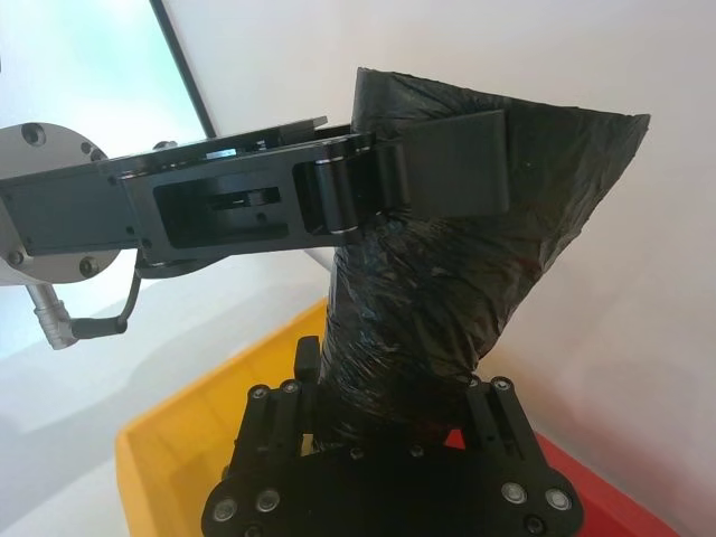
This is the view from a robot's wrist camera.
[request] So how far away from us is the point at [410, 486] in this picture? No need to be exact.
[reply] approximately 104 mm
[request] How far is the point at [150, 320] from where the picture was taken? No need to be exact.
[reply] approximately 658 mm
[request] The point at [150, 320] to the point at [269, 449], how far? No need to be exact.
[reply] approximately 611 mm
